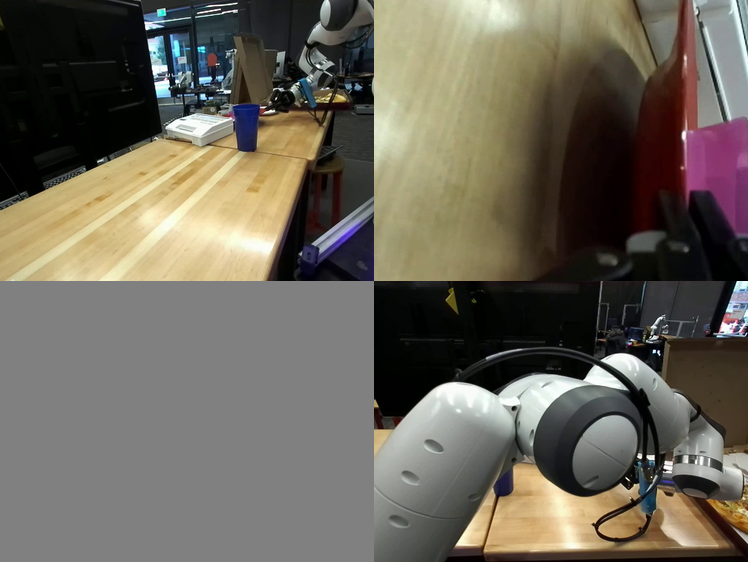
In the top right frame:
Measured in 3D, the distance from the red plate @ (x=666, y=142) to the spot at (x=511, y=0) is 8.2 cm.
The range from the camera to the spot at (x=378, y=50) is 13.7 cm.
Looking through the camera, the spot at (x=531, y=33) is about 21.3 cm away.
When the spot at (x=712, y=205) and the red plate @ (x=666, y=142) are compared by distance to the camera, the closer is the spot at (x=712, y=205).
